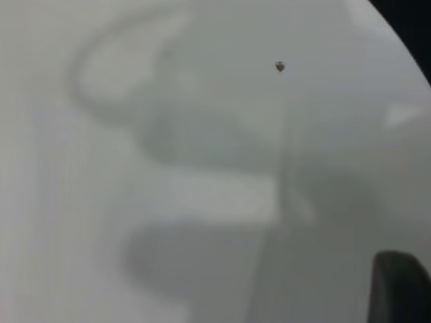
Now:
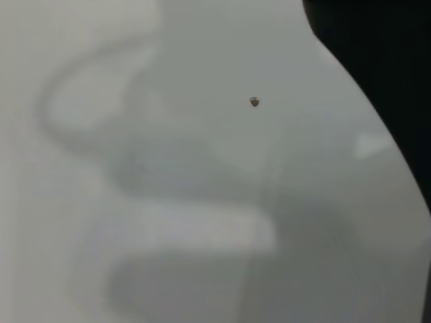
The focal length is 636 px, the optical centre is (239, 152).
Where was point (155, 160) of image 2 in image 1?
[178, 126]
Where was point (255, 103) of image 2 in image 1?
[280, 68]
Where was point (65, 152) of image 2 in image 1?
[89, 116]
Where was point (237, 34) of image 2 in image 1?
[263, 2]
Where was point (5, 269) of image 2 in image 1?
[31, 228]
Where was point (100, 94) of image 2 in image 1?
[125, 59]
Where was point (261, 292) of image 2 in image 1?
[280, 258]
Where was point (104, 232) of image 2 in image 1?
[127, 196]
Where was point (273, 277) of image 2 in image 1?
[291, 245]
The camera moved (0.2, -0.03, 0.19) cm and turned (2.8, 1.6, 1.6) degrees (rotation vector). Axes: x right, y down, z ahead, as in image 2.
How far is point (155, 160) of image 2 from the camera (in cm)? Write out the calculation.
Match in image 1: (178, 126)
Lens distortion: small
Corrected for the turn = (178, 126) rotated by (-2.8, -1.6, -1.6) degrees = (160, 159)
Shift in x = 160 - 155 = 5 px, too small to triangulate
Estimated depth ≈ 29.8 cm
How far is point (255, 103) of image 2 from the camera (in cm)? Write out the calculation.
Match in image 1: (280, 68)
Lens distortion: small
Corrected for the turn = (280, 68) rotated by (-2.8, -1.6, -1.6) degrees = (260, 99)
Shift in x = 260 - 255 = 5 px, too small to triangulate
Estimated depth ≈ 30.7 cm
